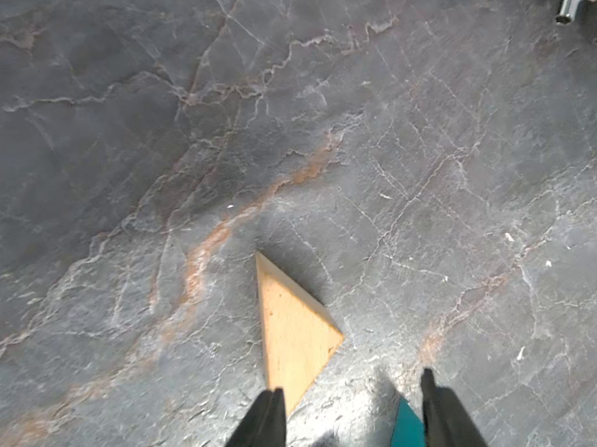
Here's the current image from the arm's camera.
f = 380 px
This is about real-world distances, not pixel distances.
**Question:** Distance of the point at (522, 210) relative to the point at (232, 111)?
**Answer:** They're about 14.9 cm apart.

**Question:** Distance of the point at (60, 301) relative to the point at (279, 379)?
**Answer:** They're about 8.5 cm apart.

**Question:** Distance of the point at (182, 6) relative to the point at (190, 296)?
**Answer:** They're about 10.6 cm apart.

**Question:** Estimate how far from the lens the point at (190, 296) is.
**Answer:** The depth is 16.1 cm.

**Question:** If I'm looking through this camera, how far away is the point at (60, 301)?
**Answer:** Looks like 15.4 cm.

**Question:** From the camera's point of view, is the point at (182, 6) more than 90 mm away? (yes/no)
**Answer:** yes

